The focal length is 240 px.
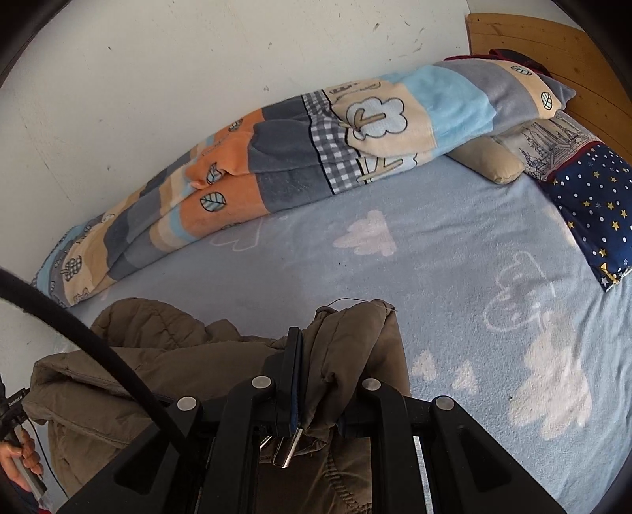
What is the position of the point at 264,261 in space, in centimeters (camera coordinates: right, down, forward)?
(-7.4, -1.8, 37.9)

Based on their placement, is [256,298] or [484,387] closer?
[484,387]

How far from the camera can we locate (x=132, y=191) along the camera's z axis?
0.79m

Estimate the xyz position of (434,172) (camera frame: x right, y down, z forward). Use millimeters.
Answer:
(231, -188, 388)

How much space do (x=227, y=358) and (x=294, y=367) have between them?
0.07 metres

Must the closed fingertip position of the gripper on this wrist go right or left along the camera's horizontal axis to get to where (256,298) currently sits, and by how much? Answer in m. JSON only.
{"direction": "left", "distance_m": 0.080}

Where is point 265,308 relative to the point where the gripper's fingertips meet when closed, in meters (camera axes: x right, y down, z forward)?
(-0.063, 0.012, 0.191)

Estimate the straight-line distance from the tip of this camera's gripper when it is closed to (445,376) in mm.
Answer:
152

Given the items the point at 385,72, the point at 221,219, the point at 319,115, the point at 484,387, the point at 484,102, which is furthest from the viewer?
the point at 385,72

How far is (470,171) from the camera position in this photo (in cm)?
36.6

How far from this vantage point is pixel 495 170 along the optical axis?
0.31 meters

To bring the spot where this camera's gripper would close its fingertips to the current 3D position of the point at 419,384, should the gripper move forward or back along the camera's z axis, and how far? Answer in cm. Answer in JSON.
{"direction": "forward", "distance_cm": 6.5}

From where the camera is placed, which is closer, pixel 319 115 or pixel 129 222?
pixel 319 115

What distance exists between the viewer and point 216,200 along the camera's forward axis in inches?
16.26

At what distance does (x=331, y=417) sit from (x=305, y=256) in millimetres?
299

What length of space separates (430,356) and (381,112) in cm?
35.0

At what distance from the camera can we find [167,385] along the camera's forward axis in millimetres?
141

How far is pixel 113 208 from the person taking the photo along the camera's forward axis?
726 mm

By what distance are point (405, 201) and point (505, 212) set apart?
6.82 inches

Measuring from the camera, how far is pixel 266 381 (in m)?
0.08

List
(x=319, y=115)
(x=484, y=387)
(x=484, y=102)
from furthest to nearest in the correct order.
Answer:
1. (x=319, y=115)
2. (x=484, y=102)
3. (x=484, y=387)

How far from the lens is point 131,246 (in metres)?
0.45

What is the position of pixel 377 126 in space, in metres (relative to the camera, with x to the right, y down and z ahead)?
(0.102, -0.226, 0.317)

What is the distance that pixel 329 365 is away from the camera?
0.09 meters

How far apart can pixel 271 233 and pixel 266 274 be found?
0.09 meters

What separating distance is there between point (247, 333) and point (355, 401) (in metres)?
0.25

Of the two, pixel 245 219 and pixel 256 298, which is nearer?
pixel 256 298
